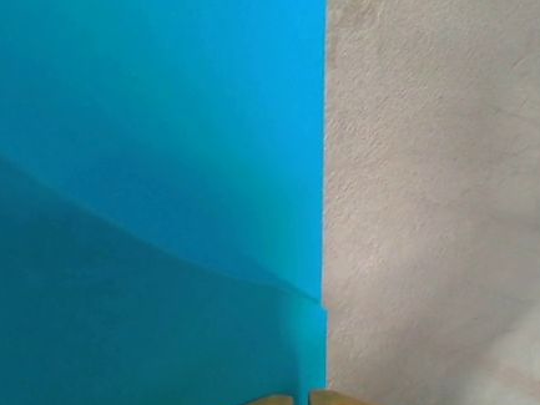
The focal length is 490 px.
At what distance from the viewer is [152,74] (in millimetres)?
64

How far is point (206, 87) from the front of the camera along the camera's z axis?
69 mm

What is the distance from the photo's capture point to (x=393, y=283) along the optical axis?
0.12 meters

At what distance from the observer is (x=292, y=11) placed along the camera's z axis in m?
0.08

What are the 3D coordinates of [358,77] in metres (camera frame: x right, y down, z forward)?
(0.017, -0.024, 0.094)

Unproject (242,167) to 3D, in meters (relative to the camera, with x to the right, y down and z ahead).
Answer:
(-0.004, -0.005, 0.077)

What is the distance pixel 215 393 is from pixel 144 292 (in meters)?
0.02

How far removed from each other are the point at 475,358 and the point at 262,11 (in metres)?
0.17

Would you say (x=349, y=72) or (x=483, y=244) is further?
(x=483, y=244)

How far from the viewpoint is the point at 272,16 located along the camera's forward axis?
75 mm

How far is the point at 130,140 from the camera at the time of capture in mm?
63

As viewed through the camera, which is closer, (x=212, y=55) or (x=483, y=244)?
(x=212, y=55)

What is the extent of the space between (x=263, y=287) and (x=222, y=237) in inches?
0.57

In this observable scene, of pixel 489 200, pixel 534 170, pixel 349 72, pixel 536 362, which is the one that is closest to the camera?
pixel 349 72

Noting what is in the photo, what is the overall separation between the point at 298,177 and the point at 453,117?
2.40 inches

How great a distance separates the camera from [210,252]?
0.08m

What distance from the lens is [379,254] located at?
0.11 meters

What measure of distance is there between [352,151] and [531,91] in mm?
101

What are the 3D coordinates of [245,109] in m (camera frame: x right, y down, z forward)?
(-0.004, -0.014, 0.075)

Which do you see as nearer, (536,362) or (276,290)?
(276,290)

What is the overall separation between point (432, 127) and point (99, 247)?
8.7 cm

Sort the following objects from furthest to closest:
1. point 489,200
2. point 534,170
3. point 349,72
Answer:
point 534,170, point 489,200, point 349,72

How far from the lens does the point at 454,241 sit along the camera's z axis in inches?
5.67
